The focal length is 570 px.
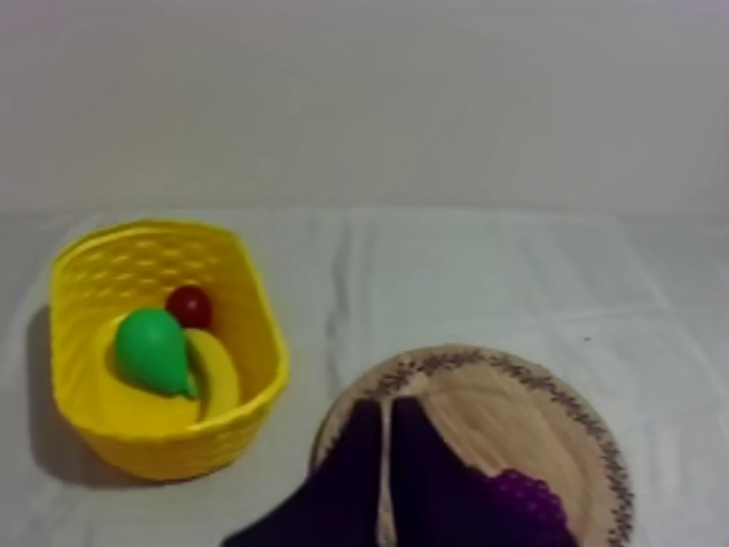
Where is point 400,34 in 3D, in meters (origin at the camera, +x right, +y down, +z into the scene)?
(0.042, -0.282, 0.621)

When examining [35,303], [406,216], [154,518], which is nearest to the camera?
[154,518]

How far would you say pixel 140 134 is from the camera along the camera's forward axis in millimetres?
641

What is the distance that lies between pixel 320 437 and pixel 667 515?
0.351m

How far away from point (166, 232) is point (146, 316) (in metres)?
0.089

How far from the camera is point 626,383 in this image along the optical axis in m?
0.581

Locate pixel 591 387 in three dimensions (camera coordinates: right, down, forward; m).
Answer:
(0.251, 0.127, 0.580)

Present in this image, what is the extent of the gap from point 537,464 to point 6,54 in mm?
737

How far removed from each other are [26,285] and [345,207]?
1.423 ft

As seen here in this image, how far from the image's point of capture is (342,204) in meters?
0.768

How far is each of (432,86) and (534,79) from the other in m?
0.140

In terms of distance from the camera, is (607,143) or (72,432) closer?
(72,432)

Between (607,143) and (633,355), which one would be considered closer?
(633,355)

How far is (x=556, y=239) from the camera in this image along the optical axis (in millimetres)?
769

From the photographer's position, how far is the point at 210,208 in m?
0.728

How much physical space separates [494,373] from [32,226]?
2.023ft

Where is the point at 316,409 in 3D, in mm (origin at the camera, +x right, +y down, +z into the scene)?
(-47, 131, 533)

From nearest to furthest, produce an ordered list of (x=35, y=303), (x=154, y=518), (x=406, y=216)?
(x=154, y=518) → (x=35, y=303) → (x=406, y=216)

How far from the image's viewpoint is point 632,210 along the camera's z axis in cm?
85.4

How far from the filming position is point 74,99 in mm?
590

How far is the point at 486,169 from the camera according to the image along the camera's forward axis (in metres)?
0.774

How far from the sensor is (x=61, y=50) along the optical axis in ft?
1.785

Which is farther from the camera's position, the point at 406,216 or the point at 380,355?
the point at 406,216
